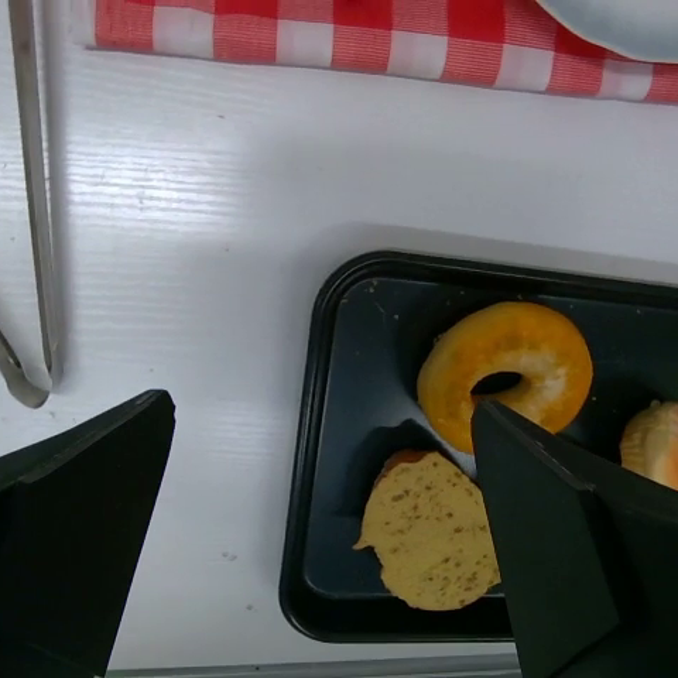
Q1. Q: lateral offset of the bread at (424, 526) from the end effector's fingertips. [centimetres] No need to be exact.
A1. 5 cm to the right.

Q2. How far forward of the tool tip is the bread at (424, 526), along the tool axis? [centimetres] No need to be exact.
A2. 4 cm.

